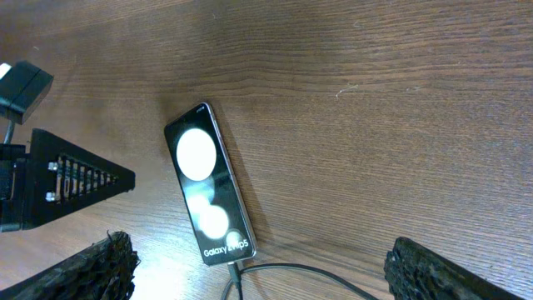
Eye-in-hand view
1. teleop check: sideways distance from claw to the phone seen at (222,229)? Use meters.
0.043 meters to the left, approximately.
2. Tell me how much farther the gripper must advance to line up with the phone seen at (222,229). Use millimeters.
Approximately 144 millimeters.
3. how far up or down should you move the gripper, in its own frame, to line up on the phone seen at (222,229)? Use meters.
Move the gripper 0.117 meters down.
